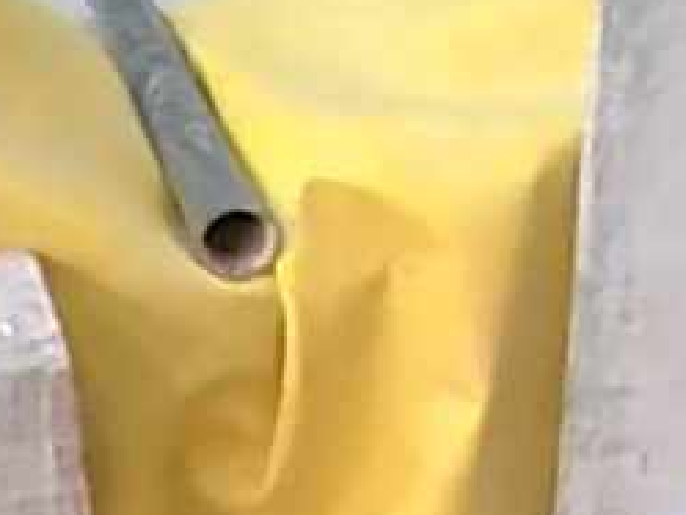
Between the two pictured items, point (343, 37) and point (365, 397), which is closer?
point (365, 397)

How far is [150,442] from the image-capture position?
589 millimetres

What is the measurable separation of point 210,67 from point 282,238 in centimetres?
11.7

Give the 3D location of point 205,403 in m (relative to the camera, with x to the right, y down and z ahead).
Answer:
(-0.043, 0.046, 0.568)

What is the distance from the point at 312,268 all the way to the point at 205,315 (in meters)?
0.043

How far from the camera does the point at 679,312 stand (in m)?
0.612

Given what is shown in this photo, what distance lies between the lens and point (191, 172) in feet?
2.003

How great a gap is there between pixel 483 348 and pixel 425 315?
0.021 m

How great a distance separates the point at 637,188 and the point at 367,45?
127 millimetres

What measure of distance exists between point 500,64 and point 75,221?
0.567ft

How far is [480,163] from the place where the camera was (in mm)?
600

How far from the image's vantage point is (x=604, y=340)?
61.7cm

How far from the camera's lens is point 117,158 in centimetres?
59.6

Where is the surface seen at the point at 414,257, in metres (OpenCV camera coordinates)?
(0.023, 0.000, 0.591)

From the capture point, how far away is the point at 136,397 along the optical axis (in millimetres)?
573

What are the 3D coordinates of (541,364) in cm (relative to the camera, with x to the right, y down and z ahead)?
(6.5, 3.6, 61.6)

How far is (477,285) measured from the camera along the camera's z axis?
1.919 ft

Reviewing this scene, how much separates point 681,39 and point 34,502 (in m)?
0.243

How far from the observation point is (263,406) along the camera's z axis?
581 millimetres
